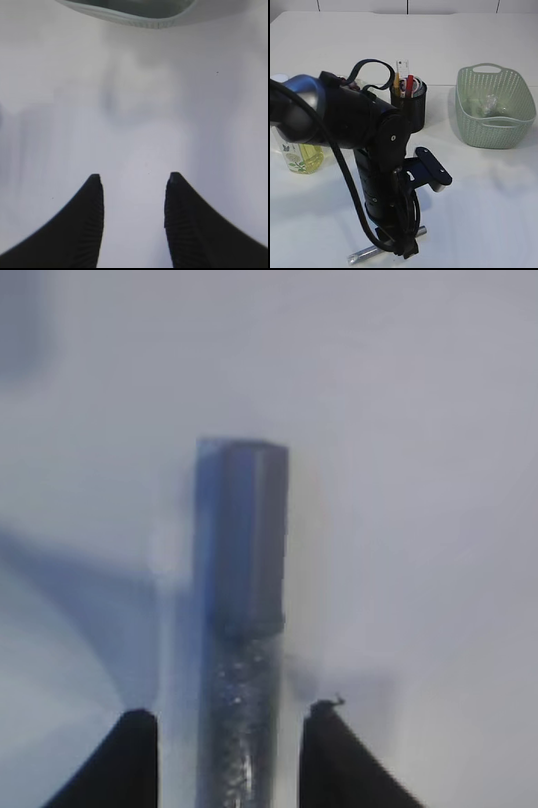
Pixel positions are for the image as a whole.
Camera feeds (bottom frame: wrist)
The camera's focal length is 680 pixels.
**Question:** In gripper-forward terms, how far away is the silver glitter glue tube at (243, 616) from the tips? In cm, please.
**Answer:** Looks like 0.6cm.

